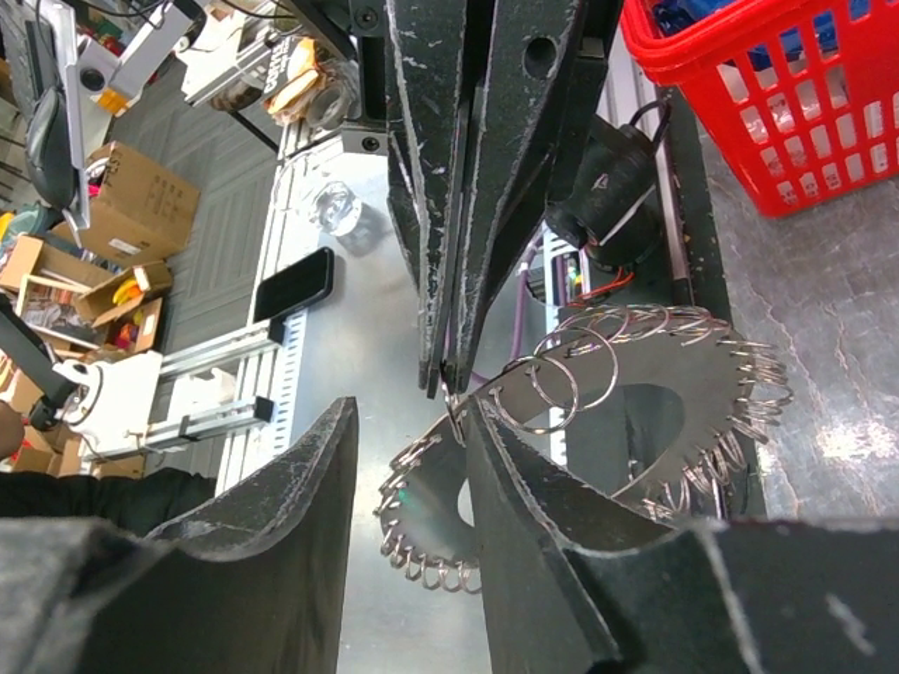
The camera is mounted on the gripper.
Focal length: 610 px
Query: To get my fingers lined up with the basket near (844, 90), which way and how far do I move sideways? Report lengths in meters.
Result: Right 0.256 meters
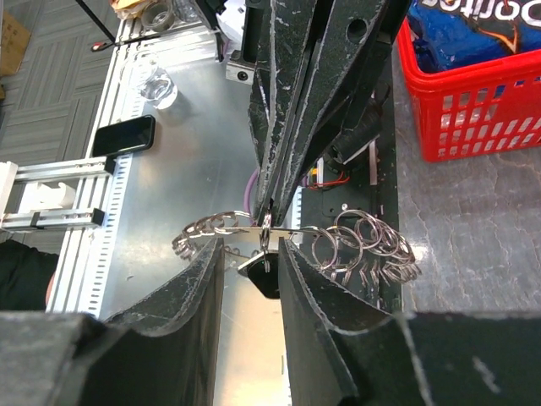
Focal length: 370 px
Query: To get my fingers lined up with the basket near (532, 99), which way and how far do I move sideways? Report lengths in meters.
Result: Right 0.284 meters
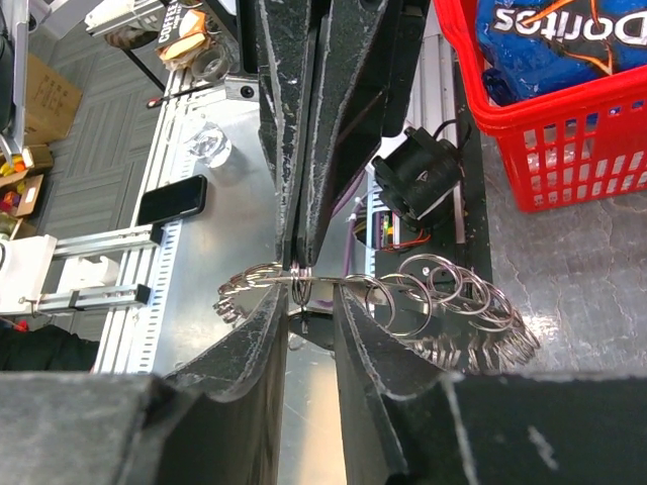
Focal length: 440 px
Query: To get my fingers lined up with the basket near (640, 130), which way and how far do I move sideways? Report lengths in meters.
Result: Right 0.276 meters
